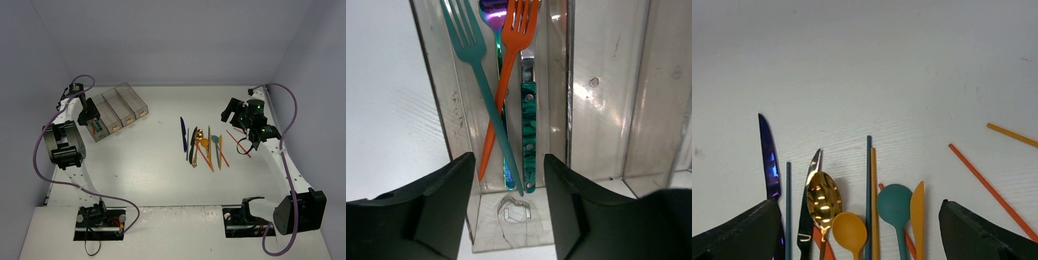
**Question:** Side offset from my fingertips to the dark blue knife at (x=770, y=164)? [mm]
**Answer:** Measured left/right from the fingertips, the dark blue knife at (x=770, y=164) sits 112 millimeters to the left.

**Question:** Is the orange stick at (x=996, y=194) located at the right of the gripper, in this picture?
**Answer:** yes

**Question:** does the gripper need to shift left to line up with the gold spoon at (x=822, y=205)
**Answer:** yes

